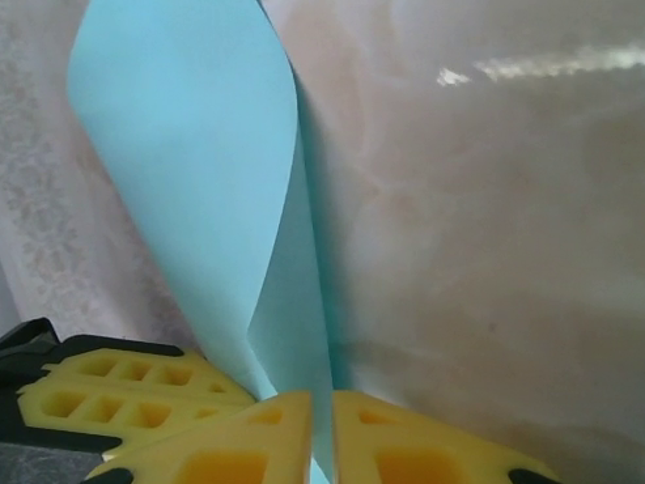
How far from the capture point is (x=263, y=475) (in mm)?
64

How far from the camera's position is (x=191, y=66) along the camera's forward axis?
11.2 cm

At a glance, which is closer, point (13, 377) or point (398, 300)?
point (398, 300)

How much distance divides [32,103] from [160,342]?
0.449 feet

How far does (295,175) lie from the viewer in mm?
97

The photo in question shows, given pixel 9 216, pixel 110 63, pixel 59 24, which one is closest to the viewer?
pixel 110 63

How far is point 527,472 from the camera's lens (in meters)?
0.063

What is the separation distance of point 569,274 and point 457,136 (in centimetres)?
2.2

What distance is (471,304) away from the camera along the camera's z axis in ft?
0.250

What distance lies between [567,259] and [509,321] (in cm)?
1.3

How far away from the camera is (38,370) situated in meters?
0.149

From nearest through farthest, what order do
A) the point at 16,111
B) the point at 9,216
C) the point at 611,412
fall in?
the point at 611,412, the point at 16,111, the point at 9,216

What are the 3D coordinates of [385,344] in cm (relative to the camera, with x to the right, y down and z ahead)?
(1.1, 1.9, 9.5)

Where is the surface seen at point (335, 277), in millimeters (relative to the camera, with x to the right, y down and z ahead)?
(3, 7, 100)

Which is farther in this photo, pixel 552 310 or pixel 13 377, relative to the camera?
pixel 13 377

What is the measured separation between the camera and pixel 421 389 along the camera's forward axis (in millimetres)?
91

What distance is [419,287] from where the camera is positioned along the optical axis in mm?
83

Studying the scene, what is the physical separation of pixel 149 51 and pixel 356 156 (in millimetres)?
70

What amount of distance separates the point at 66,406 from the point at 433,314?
4.24 inches

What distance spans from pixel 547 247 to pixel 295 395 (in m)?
0.047

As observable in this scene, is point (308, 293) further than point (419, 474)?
Yes

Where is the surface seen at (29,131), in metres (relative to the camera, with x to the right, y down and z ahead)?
(-0.153, -0.058, 0.263)

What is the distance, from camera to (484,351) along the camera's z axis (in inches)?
3.04
